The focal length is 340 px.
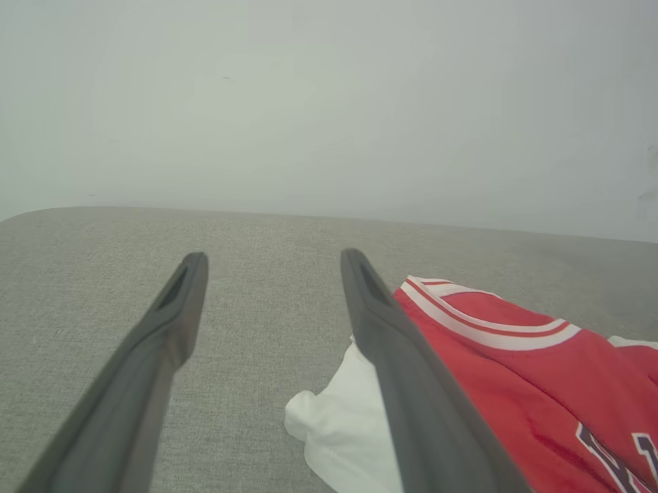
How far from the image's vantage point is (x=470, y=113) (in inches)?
24.10

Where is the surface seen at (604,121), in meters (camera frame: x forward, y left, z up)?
(0.648, -0.506, 0.231)

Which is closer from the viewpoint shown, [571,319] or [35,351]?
[35,351]

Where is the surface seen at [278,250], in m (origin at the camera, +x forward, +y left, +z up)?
(0.383, 0.059, -0.005)

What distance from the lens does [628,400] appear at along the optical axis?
0.227m

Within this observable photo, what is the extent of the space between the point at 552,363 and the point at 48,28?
0.767m

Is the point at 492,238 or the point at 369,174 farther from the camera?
the point at 369,174

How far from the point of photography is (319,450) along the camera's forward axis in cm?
20.2

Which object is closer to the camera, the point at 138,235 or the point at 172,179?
the point at 138,235

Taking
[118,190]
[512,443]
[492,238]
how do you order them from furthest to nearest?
[118,190], [492,238], [512,443]

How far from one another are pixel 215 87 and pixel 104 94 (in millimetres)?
193

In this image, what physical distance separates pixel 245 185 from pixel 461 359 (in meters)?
0.498

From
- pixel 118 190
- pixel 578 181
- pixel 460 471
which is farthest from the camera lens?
pixel 578 181

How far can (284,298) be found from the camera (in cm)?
31.0

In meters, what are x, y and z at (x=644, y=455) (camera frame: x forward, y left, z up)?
(0.208, -0.186, -0.124)

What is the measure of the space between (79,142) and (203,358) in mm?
553

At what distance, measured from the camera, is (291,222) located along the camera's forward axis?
0.457 m

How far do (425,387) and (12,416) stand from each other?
0.263 metres

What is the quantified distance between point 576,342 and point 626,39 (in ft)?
2.022

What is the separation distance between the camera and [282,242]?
0.404 metres

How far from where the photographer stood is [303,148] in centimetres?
61.0

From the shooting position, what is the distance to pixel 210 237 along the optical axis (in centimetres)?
39.3

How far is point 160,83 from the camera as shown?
523 mm
